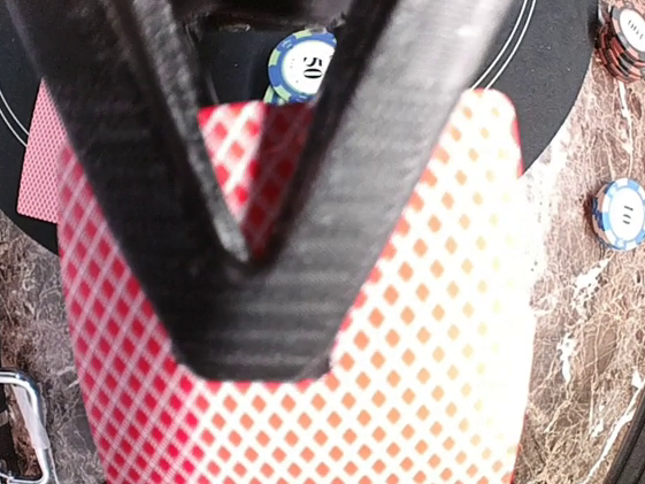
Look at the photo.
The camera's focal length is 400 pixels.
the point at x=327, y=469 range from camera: 1.8 inches
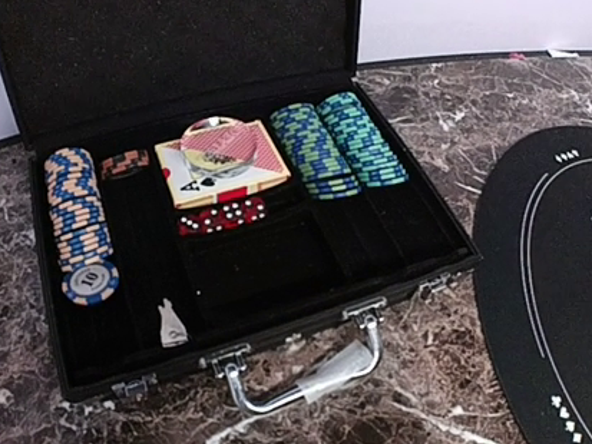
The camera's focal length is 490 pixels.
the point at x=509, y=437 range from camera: 11.6 inches
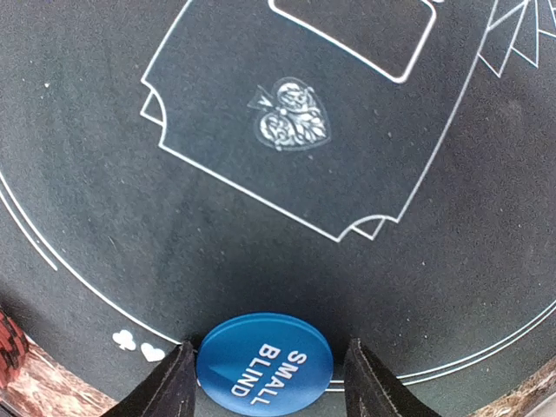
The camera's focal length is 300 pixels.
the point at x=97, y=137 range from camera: 3.0 inches
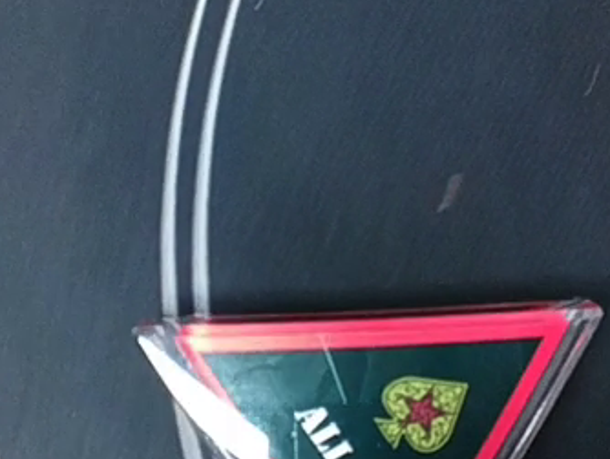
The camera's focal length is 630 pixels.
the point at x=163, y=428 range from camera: 4.1 inches
